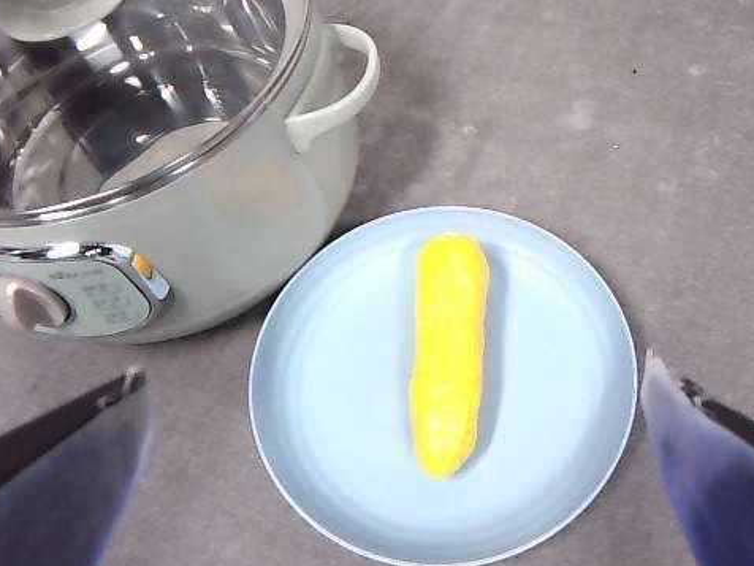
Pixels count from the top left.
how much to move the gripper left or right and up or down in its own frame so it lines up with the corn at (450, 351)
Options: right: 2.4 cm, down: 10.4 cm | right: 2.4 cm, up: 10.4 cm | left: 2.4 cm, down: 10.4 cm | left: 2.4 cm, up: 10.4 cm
right: 2.4 cm, down: 10.4 cm
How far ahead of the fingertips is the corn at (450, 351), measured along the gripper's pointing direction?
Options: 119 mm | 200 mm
200 mm
